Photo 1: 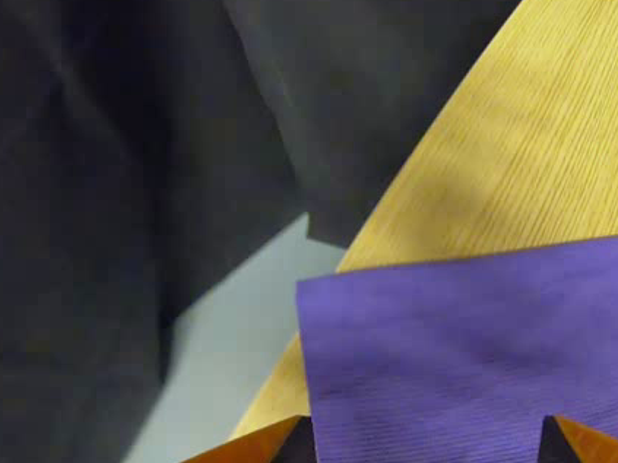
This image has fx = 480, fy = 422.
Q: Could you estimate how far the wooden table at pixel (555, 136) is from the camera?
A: Somewhere near 27.3 centimetres.
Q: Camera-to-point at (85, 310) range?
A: Close to 59.9 centimetres.
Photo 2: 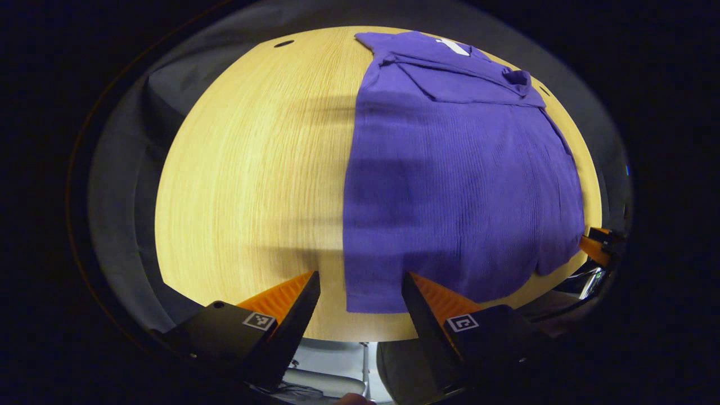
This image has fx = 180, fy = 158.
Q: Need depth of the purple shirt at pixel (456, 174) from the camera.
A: About 15.5 centimetres from the camera.
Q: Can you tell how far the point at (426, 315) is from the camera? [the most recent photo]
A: I'd say 8.2 centimetres.
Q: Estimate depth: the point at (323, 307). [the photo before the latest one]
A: Maybe 24.9 centimetres.
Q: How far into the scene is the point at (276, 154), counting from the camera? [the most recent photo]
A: It's about 16.6 centimetres away.
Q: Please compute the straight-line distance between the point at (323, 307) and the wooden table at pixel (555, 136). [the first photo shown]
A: Roughly 19.7 centimetres.
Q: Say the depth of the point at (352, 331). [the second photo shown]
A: Roughly 14.8 centimetres.
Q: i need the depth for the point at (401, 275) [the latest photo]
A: That's 14.9 centimetres.
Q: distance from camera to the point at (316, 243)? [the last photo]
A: The depth is 15.6 centimetres.
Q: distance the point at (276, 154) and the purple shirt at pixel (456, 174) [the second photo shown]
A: It's about 18.3 centimetres.
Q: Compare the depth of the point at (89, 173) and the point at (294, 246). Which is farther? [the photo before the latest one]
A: The point at (294, 246) is farther.
